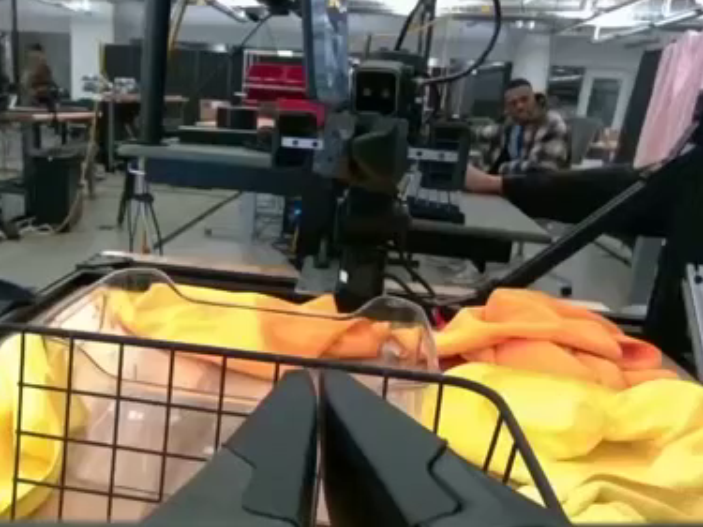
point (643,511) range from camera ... 39.2 centimeters
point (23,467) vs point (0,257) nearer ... point (23,467)
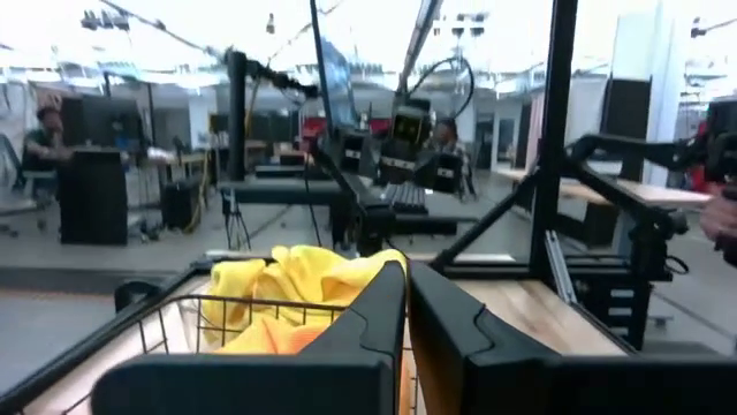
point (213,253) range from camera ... 88.6 centimeters
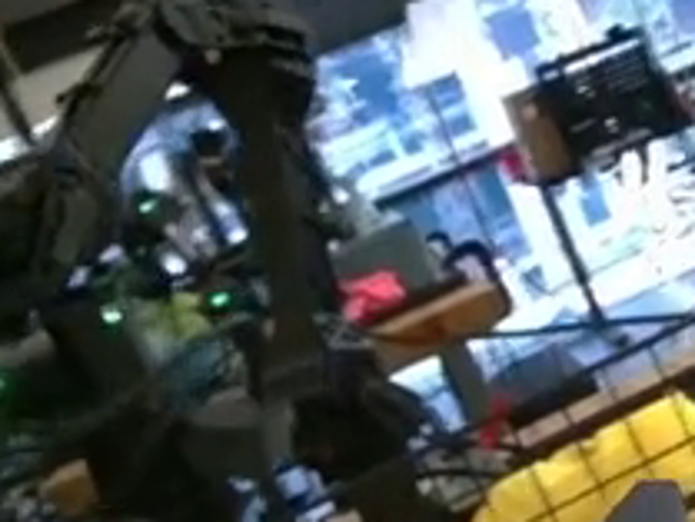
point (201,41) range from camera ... 74.8 centimeters
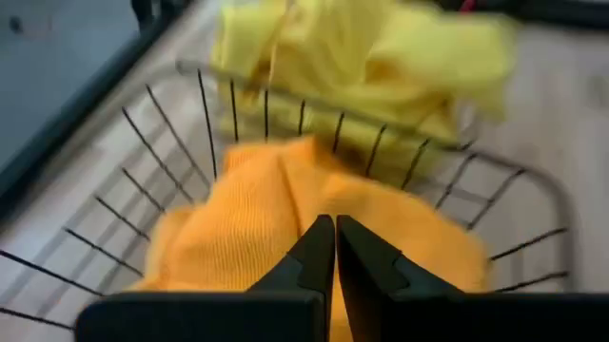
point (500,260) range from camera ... 26.3 centimeters
